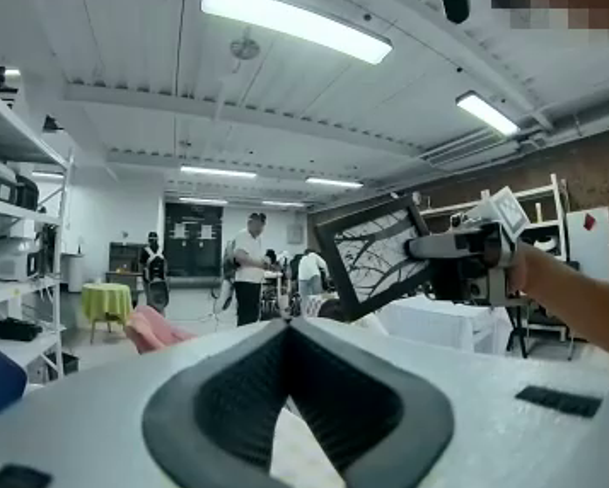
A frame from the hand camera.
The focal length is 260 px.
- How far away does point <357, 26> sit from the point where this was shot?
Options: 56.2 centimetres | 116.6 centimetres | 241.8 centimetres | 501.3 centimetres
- 116.6 centimetres
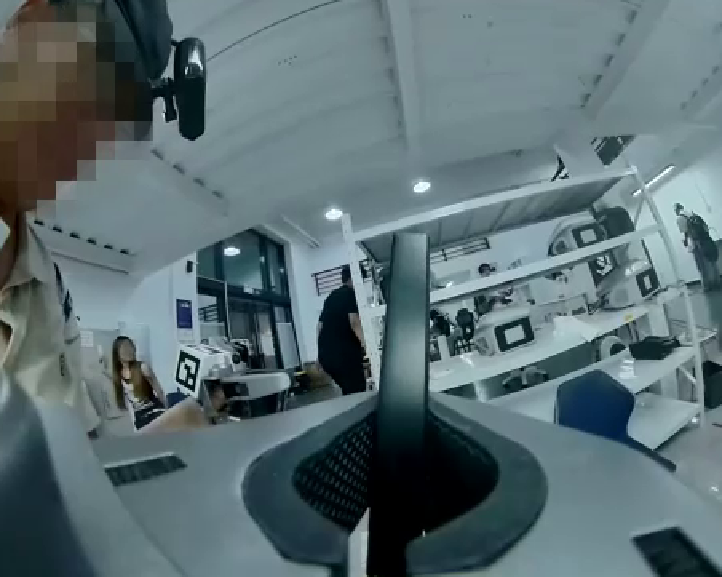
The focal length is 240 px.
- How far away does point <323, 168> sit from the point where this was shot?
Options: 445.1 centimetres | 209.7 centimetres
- 209.7 centimetres
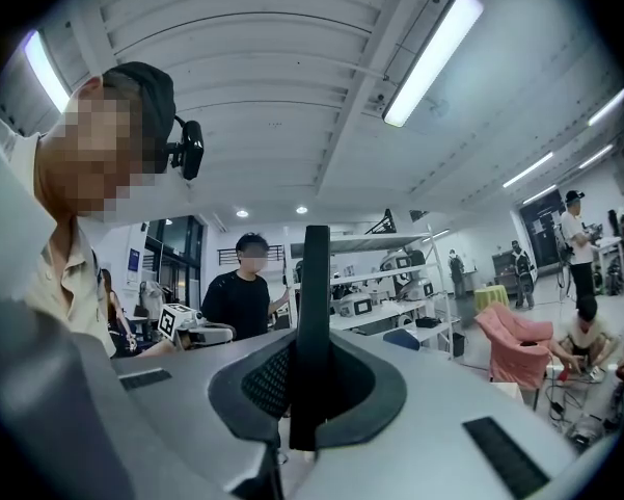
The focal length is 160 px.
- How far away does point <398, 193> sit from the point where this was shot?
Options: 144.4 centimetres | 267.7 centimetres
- 267.7 centimetres
